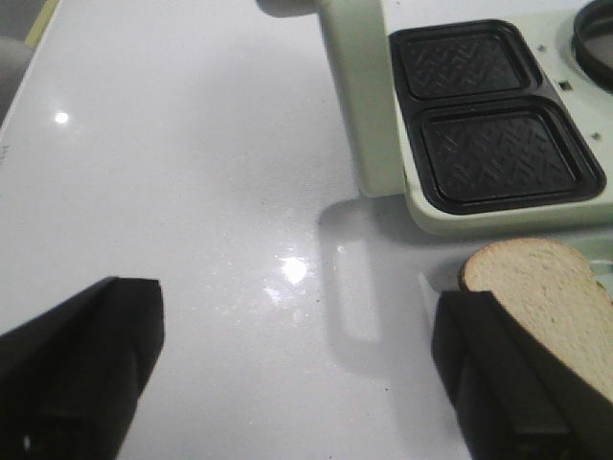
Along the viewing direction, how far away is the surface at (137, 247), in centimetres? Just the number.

43.8

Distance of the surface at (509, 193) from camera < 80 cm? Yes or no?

Yes.

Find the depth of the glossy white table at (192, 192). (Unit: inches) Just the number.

18.7

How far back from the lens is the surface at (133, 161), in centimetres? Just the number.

50.6

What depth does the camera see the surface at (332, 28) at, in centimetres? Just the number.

23.1

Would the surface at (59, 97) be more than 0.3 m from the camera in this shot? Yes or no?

Yes.

